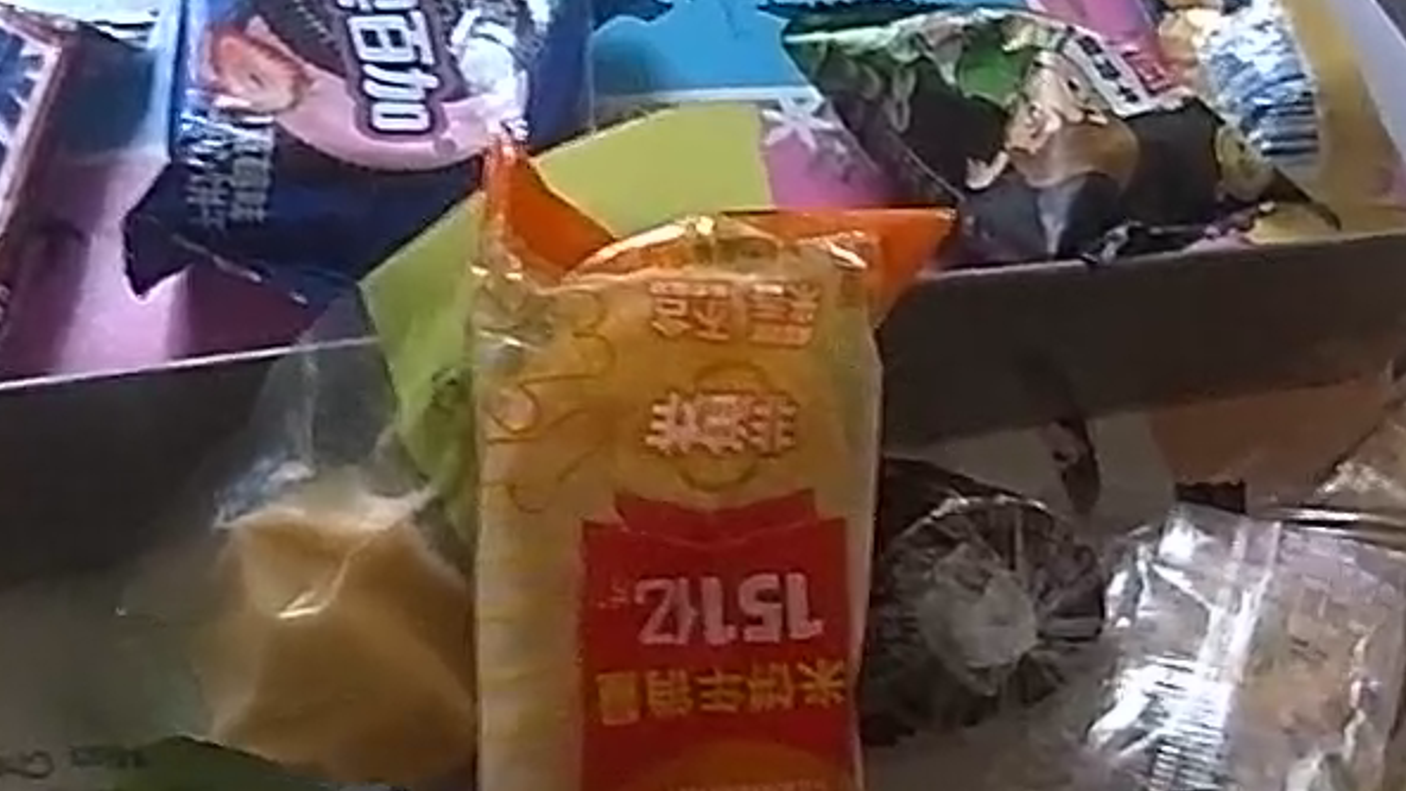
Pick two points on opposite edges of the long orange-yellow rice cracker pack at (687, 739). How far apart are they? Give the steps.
Real size ≈ 3.2 cm
Edge pixels: (478, 739), (858, 739)
Size in the image = 858 − 478 = 380 px
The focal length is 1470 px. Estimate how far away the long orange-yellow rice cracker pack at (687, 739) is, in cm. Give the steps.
Distance from the camera = focal length × real size ÷ size in the image = 1470 × 3.2 ÷ 380 = 12.4 cm
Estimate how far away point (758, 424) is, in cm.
12.1
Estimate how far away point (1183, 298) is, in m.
0.183
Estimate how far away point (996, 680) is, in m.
0.149
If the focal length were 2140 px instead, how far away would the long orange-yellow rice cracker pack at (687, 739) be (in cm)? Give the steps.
Distance from the camera = focal length × real size ÷ size in the image = 2140 × 3.2 ÷ 380 = 18.0 cm
